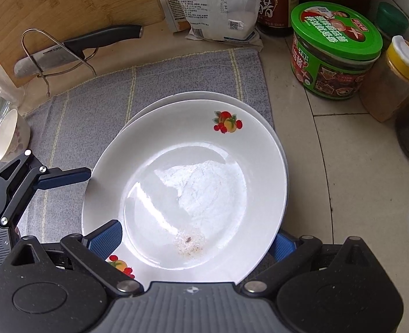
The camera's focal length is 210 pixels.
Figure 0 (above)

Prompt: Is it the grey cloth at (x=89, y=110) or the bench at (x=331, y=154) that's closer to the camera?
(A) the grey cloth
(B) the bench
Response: B

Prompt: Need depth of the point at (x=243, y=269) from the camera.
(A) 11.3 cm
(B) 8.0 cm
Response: A

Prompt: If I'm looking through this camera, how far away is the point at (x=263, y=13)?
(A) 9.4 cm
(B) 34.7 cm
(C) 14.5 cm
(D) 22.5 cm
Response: D

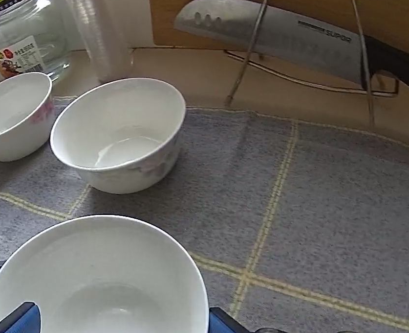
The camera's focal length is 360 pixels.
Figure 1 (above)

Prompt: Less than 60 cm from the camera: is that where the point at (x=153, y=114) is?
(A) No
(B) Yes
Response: B

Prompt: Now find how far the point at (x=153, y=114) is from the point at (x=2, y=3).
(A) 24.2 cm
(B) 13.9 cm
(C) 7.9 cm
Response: A

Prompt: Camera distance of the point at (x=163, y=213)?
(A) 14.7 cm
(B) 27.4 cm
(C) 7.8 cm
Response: B

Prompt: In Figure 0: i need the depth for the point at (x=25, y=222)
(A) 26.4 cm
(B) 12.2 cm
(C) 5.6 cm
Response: A

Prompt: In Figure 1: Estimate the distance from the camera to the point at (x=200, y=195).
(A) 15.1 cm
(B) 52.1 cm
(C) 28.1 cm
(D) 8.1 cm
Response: C

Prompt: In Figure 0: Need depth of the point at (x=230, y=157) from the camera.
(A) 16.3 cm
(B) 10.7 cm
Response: A

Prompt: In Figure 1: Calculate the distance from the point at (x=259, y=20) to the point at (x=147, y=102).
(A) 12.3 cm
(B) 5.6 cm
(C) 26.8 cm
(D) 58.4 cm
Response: A

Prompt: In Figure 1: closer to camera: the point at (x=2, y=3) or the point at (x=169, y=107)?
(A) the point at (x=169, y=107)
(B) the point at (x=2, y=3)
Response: A

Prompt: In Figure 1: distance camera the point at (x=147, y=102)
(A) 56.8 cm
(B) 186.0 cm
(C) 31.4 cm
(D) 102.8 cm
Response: C

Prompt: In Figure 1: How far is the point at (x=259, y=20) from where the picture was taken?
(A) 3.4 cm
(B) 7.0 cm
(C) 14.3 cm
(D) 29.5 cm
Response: D

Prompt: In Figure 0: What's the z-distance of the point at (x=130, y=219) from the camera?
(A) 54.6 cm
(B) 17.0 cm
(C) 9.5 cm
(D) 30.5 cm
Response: B

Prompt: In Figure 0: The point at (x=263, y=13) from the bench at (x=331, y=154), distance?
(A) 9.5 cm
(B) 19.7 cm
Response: B

